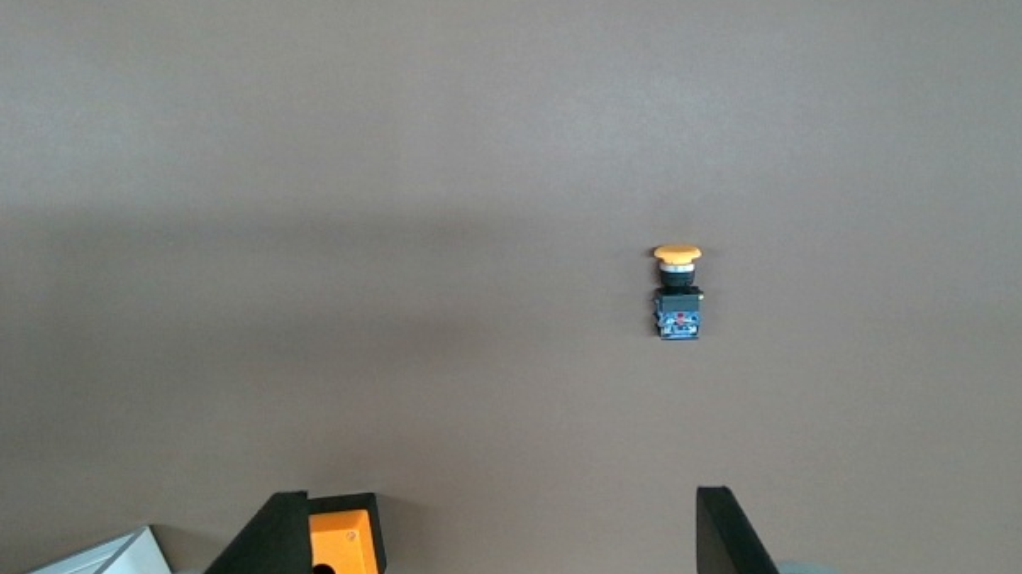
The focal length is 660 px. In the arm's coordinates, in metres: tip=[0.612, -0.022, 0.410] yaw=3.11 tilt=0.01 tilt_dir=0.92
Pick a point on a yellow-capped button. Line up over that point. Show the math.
Yellow-capped button: at (672, 254)
Where the gripper would land: (532, 270)
Gap right in the image ≈ 0.116 m
Gap up in the image ≈ 0.016 m
Image right, in the arm's axes = (cos(yaw), sin(yaw)) = (cos(3.11), sin(3.11)) = (-1.000, 0.032)
Image up, in the arm's axes = (-sin(yaw), cos(yaw)) = (-0.032, -1.000)
Move = gap right × image right + gap up × image up = 0.116 × (-1.000, 0.032) + 0.016 × (-0.032, -1.000) = (-0.117, -0.012) m
New position = tip + move = (0.612, -0.022) + (-0.117, -0.012) = (0.495, -0.034) m
Length of the move = √((-0.117)² + (-0.012)²) = 0.118 m
Lined up before the move (within 0.02 m)? 0.118 ≥ 0.02, so no
